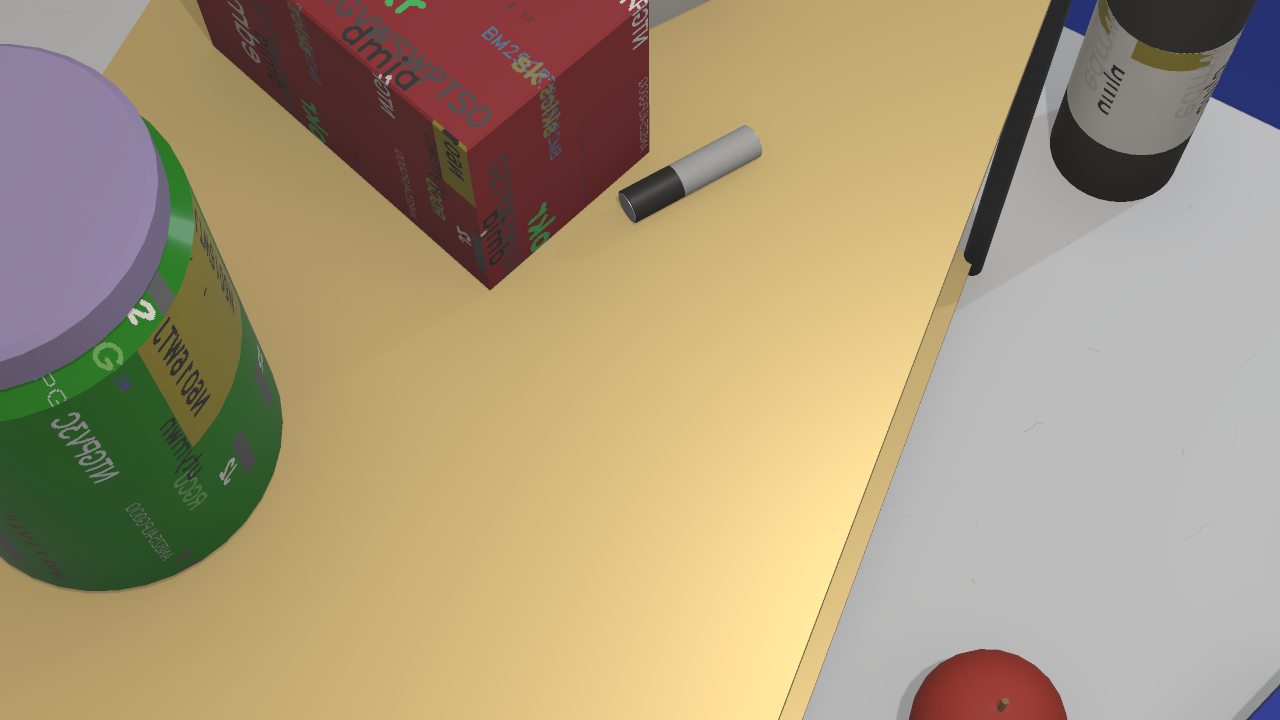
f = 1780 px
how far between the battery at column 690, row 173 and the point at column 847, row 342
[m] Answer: 0.068 metres
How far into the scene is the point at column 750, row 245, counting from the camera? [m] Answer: 0.519 metres
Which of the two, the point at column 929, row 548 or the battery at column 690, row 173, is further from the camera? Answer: the point at column 929, row 548
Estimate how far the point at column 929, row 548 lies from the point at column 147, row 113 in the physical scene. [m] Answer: 0.378 metres
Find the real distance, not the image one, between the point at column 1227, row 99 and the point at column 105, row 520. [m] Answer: 1.501 metres
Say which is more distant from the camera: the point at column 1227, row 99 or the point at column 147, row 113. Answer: the point at column 1227, row 99
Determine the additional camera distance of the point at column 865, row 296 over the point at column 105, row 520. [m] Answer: 0.084 metres
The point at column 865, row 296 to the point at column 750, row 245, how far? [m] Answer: 0.037 metres
